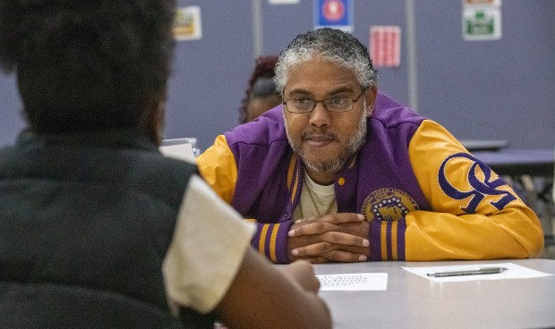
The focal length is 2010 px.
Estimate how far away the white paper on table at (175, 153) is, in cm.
408.8
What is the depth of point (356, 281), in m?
3.738
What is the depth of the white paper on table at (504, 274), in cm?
377.4
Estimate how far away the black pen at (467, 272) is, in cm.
375.8
